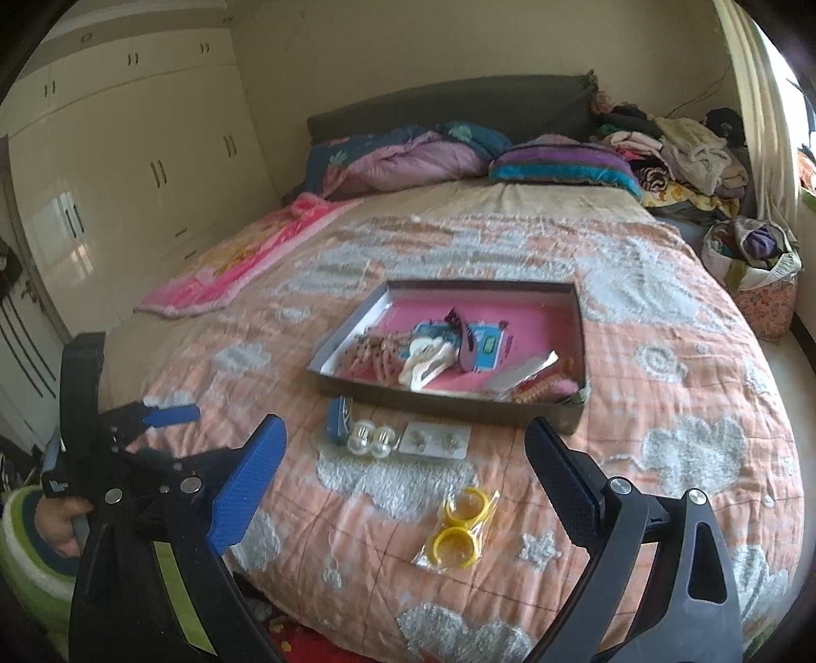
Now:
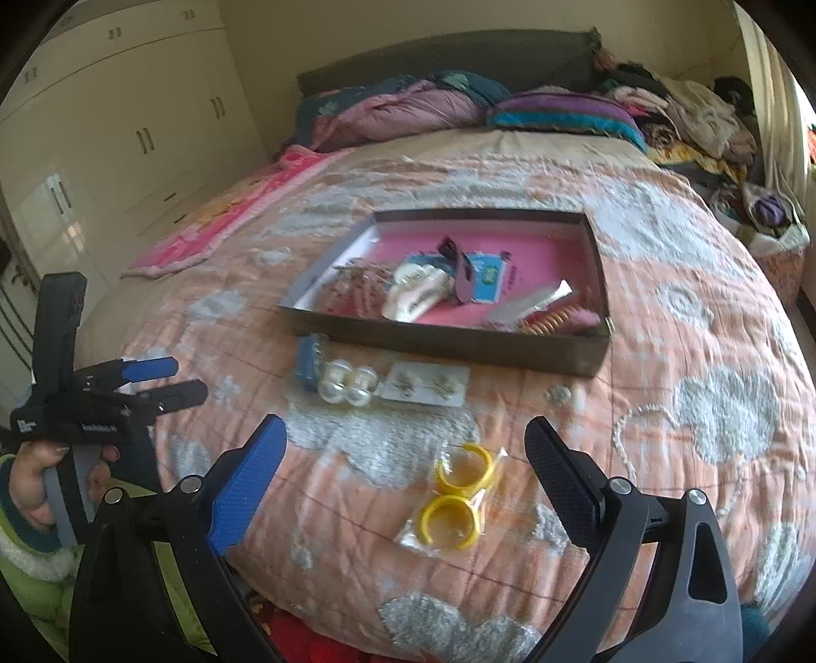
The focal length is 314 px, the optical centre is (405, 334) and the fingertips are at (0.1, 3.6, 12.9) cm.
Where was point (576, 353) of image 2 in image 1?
[558, 415]
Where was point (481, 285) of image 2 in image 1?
[482, 355]
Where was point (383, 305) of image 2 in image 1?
[399, 373]
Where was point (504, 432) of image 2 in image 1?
[498, 478]
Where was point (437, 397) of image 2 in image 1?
[444, 451]
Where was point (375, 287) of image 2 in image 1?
[392, 355]
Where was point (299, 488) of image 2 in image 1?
[331, 523]
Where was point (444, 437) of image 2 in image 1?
[451, 483]
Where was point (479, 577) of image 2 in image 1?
[478, 589]
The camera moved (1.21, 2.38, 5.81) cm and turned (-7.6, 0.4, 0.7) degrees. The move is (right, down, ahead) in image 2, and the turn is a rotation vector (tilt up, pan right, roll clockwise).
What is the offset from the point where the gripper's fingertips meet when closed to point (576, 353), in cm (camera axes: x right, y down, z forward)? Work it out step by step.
Same point in image 1: (558, 415)
Lens distortion: too large to triangulate
Estimated depth ≈ 19.9 cm
Right of the camera ≈ 12.1 cm
Down from the camera ≈ 1.4 cm
Offset = (right, down, depth) - fingertips = (12.1, 1.4, 19.9) - (0.1, 3.6, 12.9) = (12.0, -2.2, 7.0) cm
If I closed now, would that point be between the fingertips? no
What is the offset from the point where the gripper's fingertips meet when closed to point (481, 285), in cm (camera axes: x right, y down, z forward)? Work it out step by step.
Same point in image 1: (482, 355)
Lens distortion: too large to triangulate
Estimated depth ≈ 31.0 cm
Right of the camera ≈ 7.8 cm
Down from the camera ≈ -4.9 cm
Offset = (right, down, depth) - fingertips = (7.8, -4.9, 31.0) - (0.1, 3.6, 12.9) = (7.7, -8.5, 18.1) cm
If I closed now, would that point be between the fingertips? no
